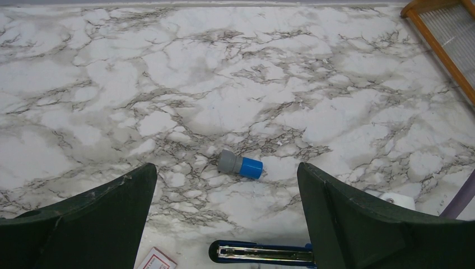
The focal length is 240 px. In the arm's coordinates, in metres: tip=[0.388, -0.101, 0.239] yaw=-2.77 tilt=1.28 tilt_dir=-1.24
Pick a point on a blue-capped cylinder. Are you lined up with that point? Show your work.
Blue-capped cylinder: at (233, 163)
Spot straight below the gripper: (213, 211)
Offset right in the image ~ 0.026 m
Offset up in the image ~ 0.063 m
Image right, in the arm's axes = (cos(yaw), sin(yaw)) = (cos(-2.77), sin(-2.77)) = (-0.932, -0.363)
Image up, in the arm's axes = (-sin(yaw), cos(yaw)) = (0.363, -0.932)
Move = offset right * image right + offset up * image up = 0.026 * (-0.932, -0.363) + 0.063 * (0.363, -0.932) = (-0.001, -0.068) m
New position = tip + move = (0.388, -0.101) + (-0.001, -0.068) = (0.387, -0.169) m
Length of the move = sqrt((-0.001)**2 + (-0.068)**2) = 0.068 m
Lined up (within 0.02 m)? 0.068 >= 0.02, so no
